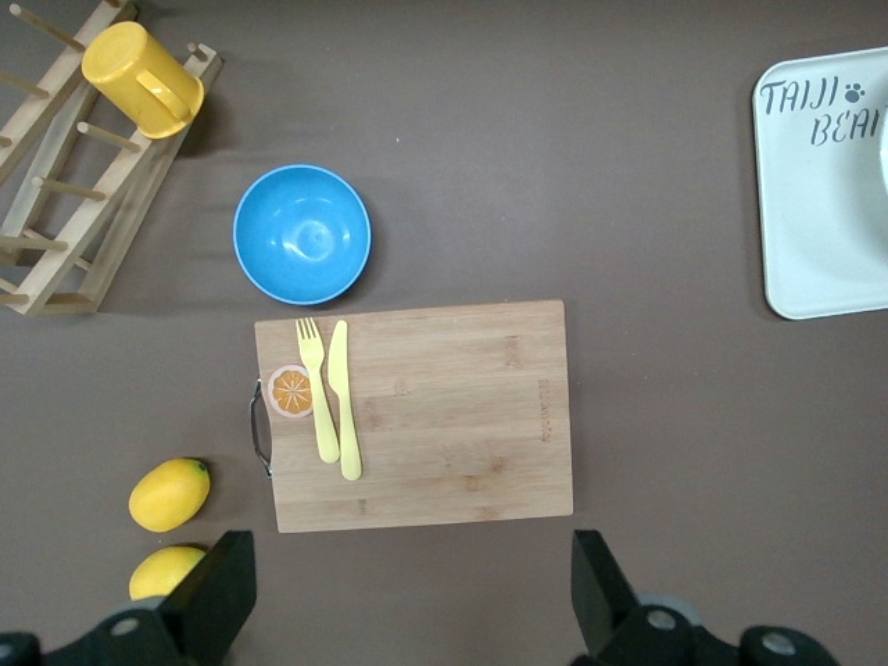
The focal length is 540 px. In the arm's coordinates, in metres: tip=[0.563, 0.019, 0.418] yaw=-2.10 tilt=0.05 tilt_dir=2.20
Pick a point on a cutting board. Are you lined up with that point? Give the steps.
Cutting board: pixel (461, 387)
Where the gripper would land: (447, 344)
Error right in the picture: about 0.013 m
Error up in the picture: about -0.047 m
Picture right, in the arm's axes = (cos(yaw), sin(yaw)) = (cos(-2.10), sin(-2.10)) = (-0.505, -0.863)
Picture up, in the arm's axes = (-sin(yaw), cos(yaw)) = (0.863, -0.505)
Move = error right * picture right + error up * picture up = 0.013 * (-0.505, -0.863) + (-0.047) * (0.863, -0.505) = (-0.047, 0.013) m
New position = tip + move = (0.563, 0.019) + (-0.047, 0.013) = (0.516, 0.032) m
Length of the move = sqrt((-0.047)^2 + 0.013^2) = 0.049 m
Lined up (within 0.02 m)? 0.049 >= 0.02, so no
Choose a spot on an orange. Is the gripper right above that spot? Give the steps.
Orange: pixel (287, 385)
Where the gripper would land: (447, 344)
Error right in the picture: about -0.171 m
Error up in the picture: about -0.041 m
Picture right, in the arm's axes = (cos(yaw), sin(yaw)) = (cos(-2.10), sin(-2.10)) = (-0.505, -0.863)
Picture up, in the arm's axes = (-sin(yaw), cos(yaw)) = (0.863, -0.505)
Move = error right * picture right + error up * picture up = -0.171 * (-0.505, -0.863) + (-0.041) * (0.863, -0.505) = (0.051, 0.168) m
New position = tip + move = (0.563, 0.019) + (0.051, 0.168) = (0.614, 0.187) m
Length of the move = sqrt(0.051^2 + 0.168^2) = 0.176 m
Lined up (within 0.02 m)? 0.176 >= 0.02, so no
